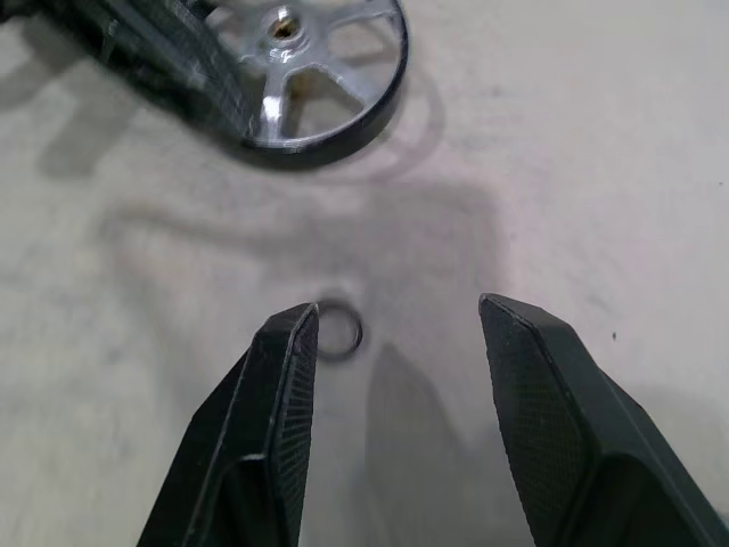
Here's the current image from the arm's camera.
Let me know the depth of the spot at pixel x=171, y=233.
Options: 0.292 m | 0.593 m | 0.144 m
0.144 m
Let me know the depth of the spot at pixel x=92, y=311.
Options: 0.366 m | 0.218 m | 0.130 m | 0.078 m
0.130 m
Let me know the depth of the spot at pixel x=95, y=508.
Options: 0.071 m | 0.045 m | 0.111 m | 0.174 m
0.111 m
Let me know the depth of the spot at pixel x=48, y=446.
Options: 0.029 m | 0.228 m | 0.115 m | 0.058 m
0.115 m
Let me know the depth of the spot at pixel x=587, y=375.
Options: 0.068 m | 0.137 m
0.068 m
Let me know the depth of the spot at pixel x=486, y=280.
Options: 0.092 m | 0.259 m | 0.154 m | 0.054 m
0.154 m
